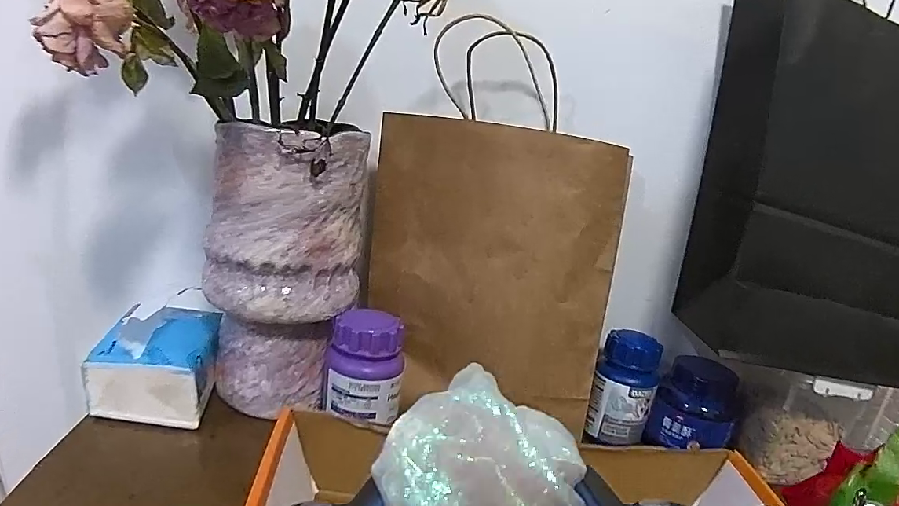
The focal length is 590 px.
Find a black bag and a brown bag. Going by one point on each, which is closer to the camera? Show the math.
Black bag: at (851, 136), depth ≈ 39.4 cm
Brown bag: at (498, 224), depth ≈ 45.5 cm
Comparison: 39.4 < 45.5
Closer: black bag
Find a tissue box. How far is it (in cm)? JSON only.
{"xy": [153, 376], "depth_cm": 40.4}
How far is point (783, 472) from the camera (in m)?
0.506
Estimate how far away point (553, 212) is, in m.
0.450
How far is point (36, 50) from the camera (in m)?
0.440
